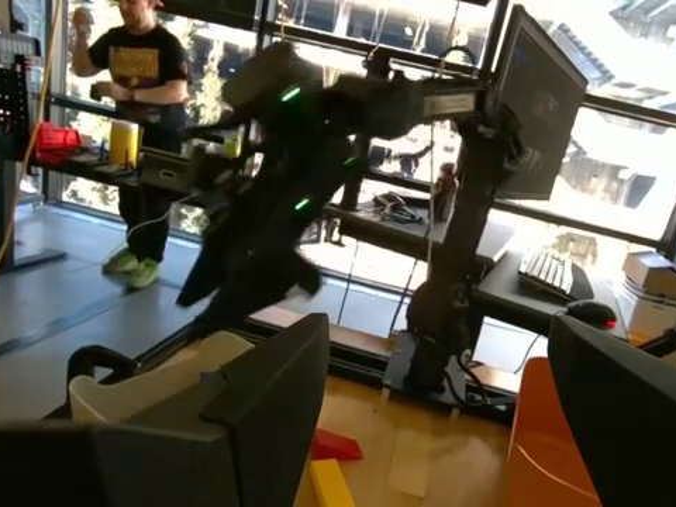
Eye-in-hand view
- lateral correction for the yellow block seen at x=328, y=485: left
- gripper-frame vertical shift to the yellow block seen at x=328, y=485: down by 33.6 centimeters
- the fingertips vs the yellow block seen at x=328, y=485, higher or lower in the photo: higher
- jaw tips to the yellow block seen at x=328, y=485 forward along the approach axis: 27.3 centimeters
